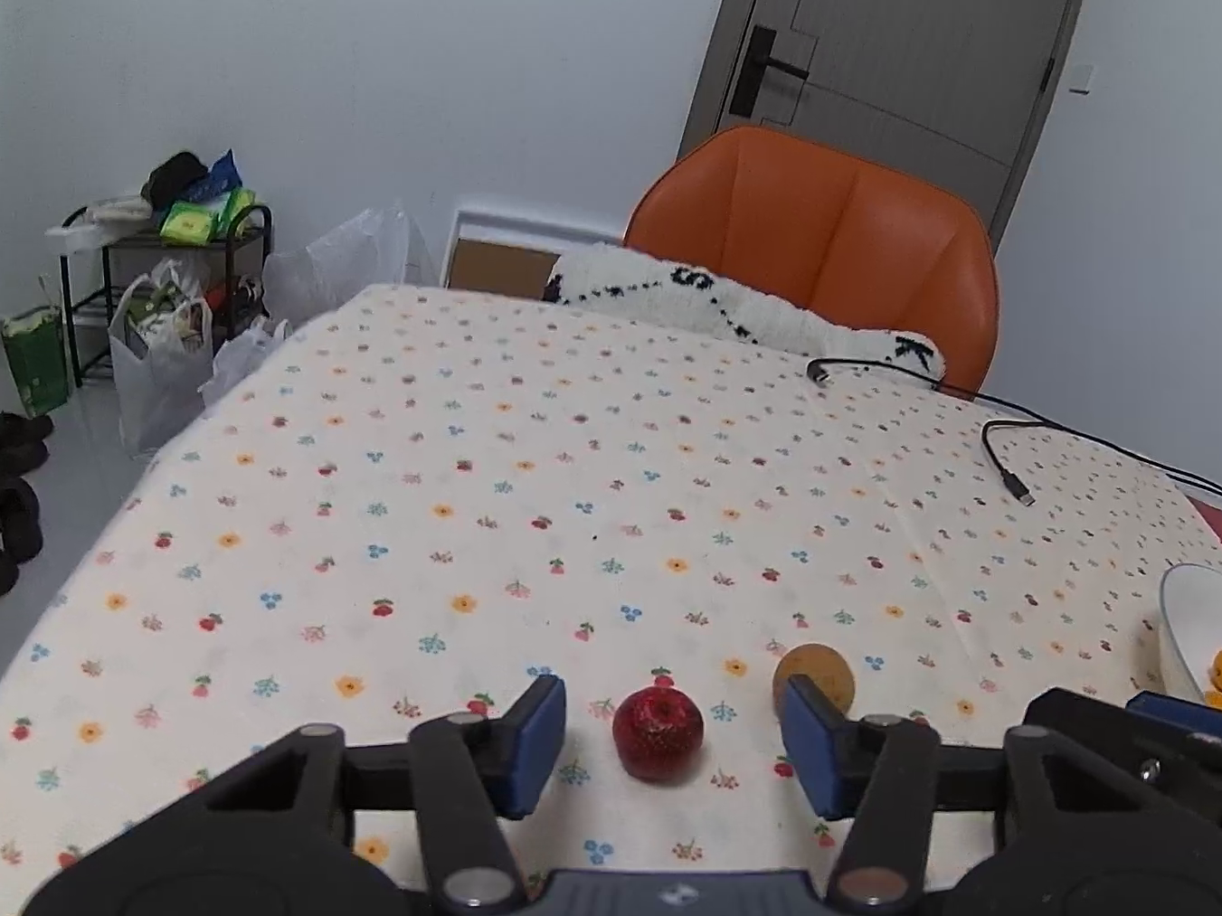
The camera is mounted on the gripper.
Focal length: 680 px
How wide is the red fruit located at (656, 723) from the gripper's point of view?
2.3 centimetres

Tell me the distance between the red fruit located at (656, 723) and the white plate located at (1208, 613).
32.1 centimetres

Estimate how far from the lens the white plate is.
28.5 centimetres

